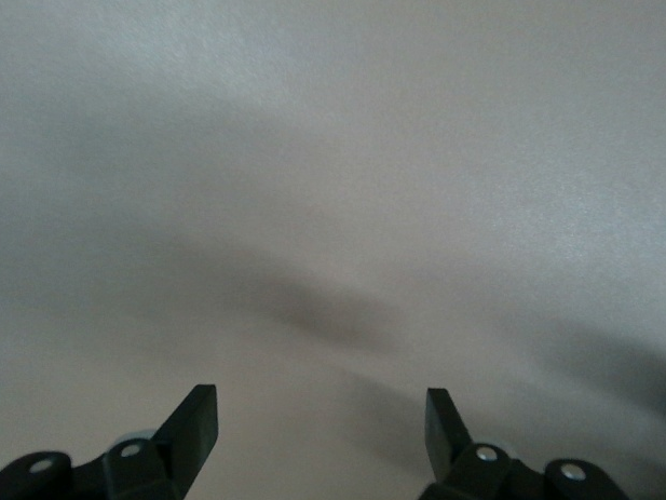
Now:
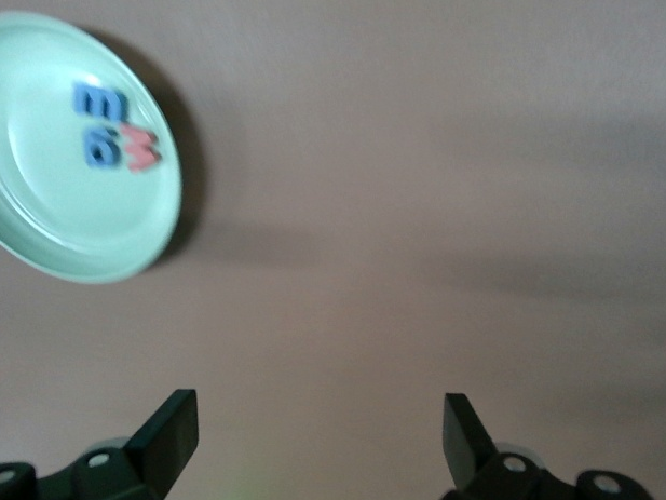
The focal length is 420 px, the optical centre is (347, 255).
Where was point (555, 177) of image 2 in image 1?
[293, 154]
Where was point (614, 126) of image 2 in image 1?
[382, 107]
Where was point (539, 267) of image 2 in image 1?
[249, 283]
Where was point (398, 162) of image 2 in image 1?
[86, 56]
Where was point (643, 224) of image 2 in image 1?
[398, 264]
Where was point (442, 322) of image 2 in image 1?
[102, 324]
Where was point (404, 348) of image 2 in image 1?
[42, 348]
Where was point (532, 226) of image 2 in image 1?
[251, 217]
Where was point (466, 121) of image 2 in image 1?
[190, 28]
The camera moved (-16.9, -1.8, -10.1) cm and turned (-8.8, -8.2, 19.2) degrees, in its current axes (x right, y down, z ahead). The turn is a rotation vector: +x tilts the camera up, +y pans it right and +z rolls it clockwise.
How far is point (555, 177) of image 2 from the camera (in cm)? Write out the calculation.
In image 1: (293, 154)
Lens distortion: small
With the camera's turn undone = (293, 154) rotated by (8.8, 8.2, -19.2) degrees = (309, 100)
Disparity in x = 309 - 555 = -246 px
Pixels from centre = 309 - 347 = -38 px
Depth = (focal length * move right - pixels from centre * move ahead) / disparity = (420 * (-16.9) - (-38) * (-10.1)) / (-246) = (-7098 - 383.8) / (-246) = -7481.8 / (-246) = 30.4 cm
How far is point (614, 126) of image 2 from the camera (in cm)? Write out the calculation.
In image 1: (382, 107)
Lens distortion: small
With the camera's turn undone = (382, 107) rotated by (8.8, 8.2, -19.2) degrees = (380, 14)
Disparity in x = 380 - 614 = -234 px
Pixels from centre = 380 - 347 = 33 px
Depth = (focal length * move right - pixels from centre * move ahead) / disparity = (420 * (-16.9) - 33 * (-10.1)) / (-234) = (-7098 - (-333.3)) / (-234) = -6764.7 / (-234) = 28.9 cm
